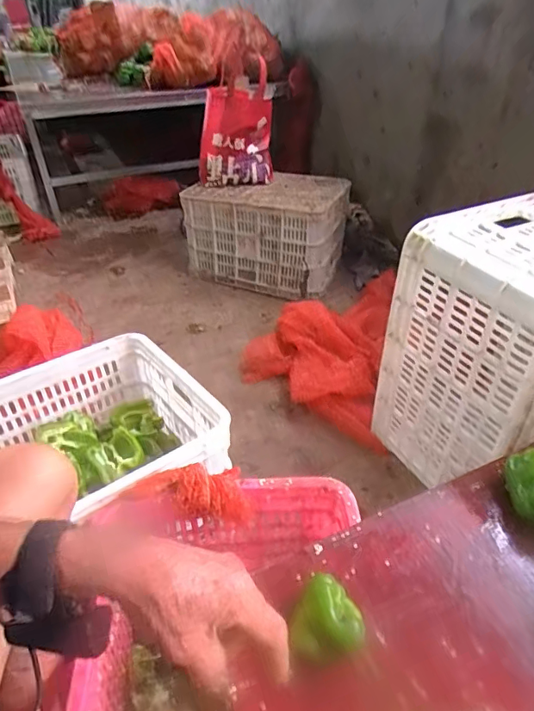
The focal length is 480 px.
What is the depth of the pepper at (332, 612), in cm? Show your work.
Opposite edges: (327, 573), (327, 663)
Actual size ≈ 9.1 cm
Apparent size = 663 - 573 = 90 px
Depth = focal length * actual size / apparent size = 480 * 9.1 / 90 = 48.5 cm
